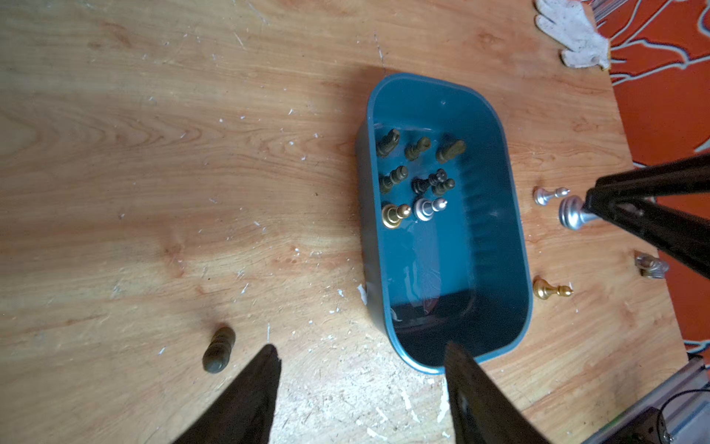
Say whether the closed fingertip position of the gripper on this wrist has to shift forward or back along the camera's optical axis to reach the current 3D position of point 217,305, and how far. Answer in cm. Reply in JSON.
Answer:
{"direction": "forward", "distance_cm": 10.7}

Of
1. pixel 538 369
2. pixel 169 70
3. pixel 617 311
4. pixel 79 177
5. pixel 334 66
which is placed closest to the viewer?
pixel 79 177

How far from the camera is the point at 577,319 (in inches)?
14.40

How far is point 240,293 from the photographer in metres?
0.21

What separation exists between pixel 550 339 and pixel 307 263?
346 mm

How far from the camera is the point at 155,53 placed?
0.21m

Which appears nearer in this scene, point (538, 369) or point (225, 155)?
point (225, 155)

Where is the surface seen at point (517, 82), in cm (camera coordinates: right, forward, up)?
(25.9, 40.4, 20.2)

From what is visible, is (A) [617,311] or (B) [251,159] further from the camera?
(A) [617,311]

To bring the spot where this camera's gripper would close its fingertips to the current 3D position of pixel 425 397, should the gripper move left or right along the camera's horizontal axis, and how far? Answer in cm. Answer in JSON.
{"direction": "right", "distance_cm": 6.9}

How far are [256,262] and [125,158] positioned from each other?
125 mm

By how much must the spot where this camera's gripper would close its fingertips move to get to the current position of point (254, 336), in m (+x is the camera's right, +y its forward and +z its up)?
(-0.087, 0.113, -0.045)

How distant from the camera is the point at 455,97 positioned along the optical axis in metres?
0.27

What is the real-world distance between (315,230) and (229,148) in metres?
0.10

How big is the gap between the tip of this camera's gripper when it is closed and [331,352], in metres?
0.15

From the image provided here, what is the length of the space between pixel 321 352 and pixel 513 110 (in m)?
0.42

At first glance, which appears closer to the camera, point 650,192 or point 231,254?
point 650,192

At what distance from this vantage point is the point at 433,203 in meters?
0.28

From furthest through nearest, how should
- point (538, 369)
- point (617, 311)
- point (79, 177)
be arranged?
point (617, 311) > point (538, 369) > point (79, 177)

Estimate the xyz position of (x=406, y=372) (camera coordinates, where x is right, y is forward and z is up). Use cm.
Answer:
(4.9, 25.3, -15.0)

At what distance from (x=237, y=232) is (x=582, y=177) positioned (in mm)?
542

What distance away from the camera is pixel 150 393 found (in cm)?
17.8

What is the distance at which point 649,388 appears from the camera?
40.4 centimetres

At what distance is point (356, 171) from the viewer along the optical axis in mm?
269

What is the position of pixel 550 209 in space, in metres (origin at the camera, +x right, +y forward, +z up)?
(0.296, 0.383, 0.009)

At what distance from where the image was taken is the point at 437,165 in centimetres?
30.9

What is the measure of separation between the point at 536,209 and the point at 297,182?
35.0 cm
